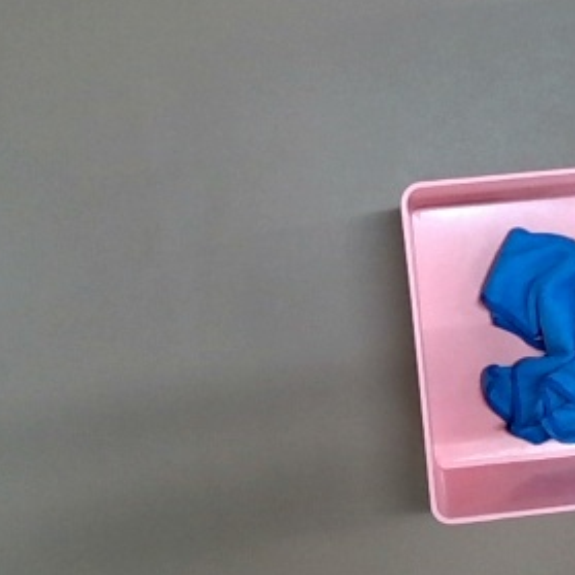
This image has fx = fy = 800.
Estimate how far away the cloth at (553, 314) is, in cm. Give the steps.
Actual size ≈ 15.9 cm
Edge pixels: (553, 235), (553, 437)
Size in pixels = 437 - 235 = 202 px
Depth = focal length × actual size / size in pixels = 800 × 15.9 / 202 = 63.0 cm
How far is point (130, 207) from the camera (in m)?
0.636
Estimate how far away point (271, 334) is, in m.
0.648
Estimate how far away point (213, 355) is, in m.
0.649
